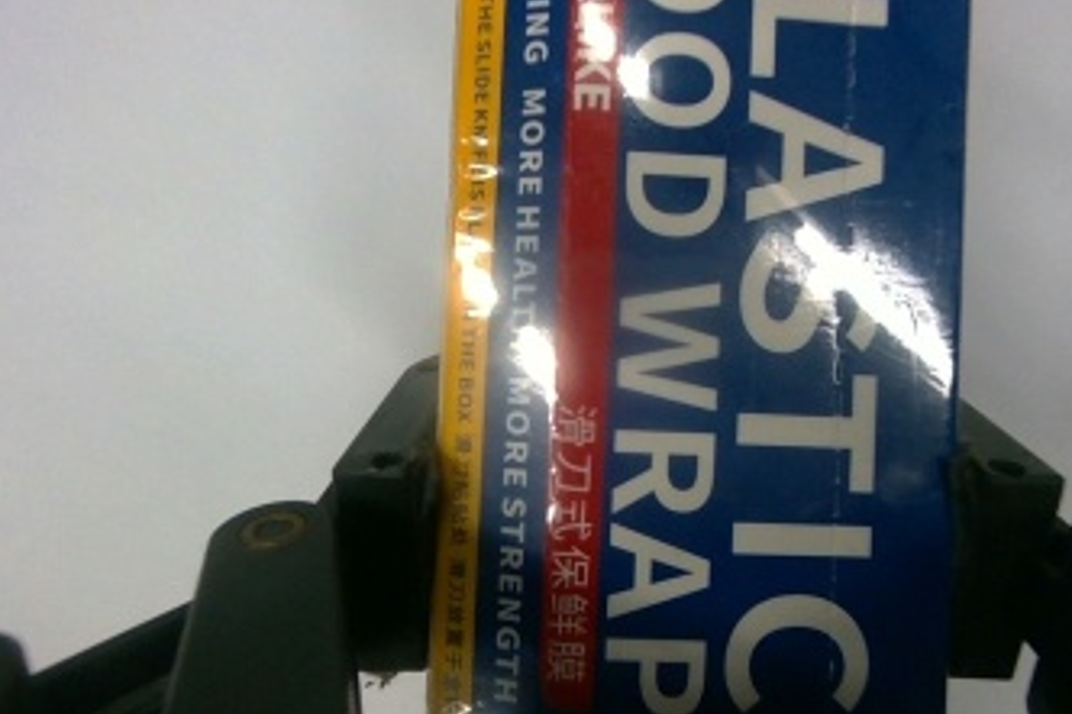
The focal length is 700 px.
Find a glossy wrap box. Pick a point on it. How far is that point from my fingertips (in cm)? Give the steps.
Where the fingertips would meet: pixel (645, 411), depth ≈ 11.2 cm
Glossy wrap box: pixel (699, 408), depth ≈ 6.2 cm
Forward = object depth - fingertip depth = 6.2 - 11.2 = -5.0 cm
Right of the fingertips ≈ 0.1 cm
Down from the fingertips ≈ -0.3 cm
Total distance = √(forward² + right² + down²) = √((-5.0)² + 0.1² + (-0.3)²) = 5.0 cm
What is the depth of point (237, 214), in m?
0.16
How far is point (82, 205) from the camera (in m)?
0.16
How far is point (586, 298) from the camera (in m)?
0.06
